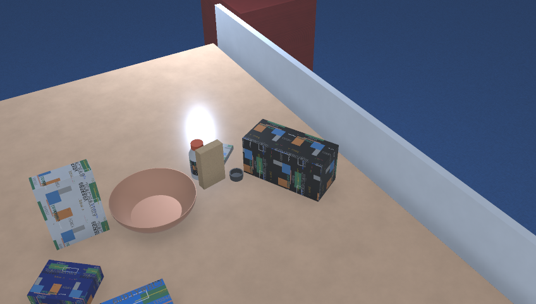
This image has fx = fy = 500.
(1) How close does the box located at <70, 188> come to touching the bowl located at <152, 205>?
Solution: About 0.011 m.
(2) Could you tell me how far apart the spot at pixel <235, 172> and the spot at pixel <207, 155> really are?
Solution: About 0.120 m.
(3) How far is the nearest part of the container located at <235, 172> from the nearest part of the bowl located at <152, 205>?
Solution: About 0.108 m.
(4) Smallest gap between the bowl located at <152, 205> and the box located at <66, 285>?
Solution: About 0.096 m.
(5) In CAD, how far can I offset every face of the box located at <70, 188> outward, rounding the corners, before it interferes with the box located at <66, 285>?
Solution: About 0.053 m.
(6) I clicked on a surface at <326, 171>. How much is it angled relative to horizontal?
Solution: About 90 degrees.
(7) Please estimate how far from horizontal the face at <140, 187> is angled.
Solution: About 48 degrees.
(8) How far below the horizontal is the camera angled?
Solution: About 39 degrees.
